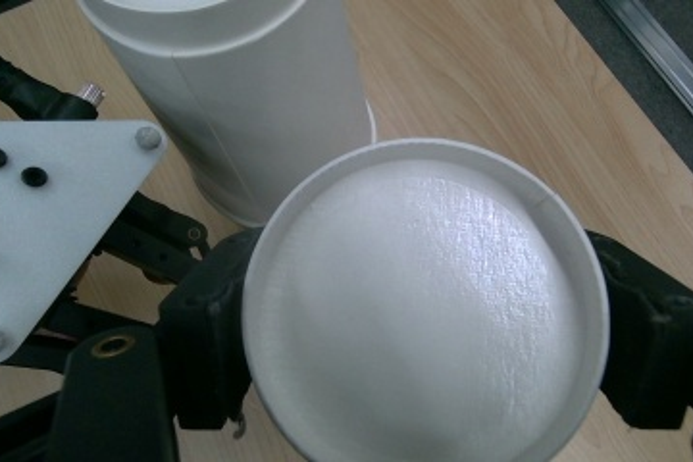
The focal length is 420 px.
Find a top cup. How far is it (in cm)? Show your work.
Location: (424, 308)
Opposite edges: (245, 300), (607, 300)
Size in pixels = 607 - 245 = 362 px
True size ≈ 6.5 cm
Depth = focal length × true size / size in pixels = 420 × 6.5 / 362 = 7.5 cm
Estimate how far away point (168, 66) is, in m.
0.104
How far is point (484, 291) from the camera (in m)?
0.077
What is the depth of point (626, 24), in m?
1.176
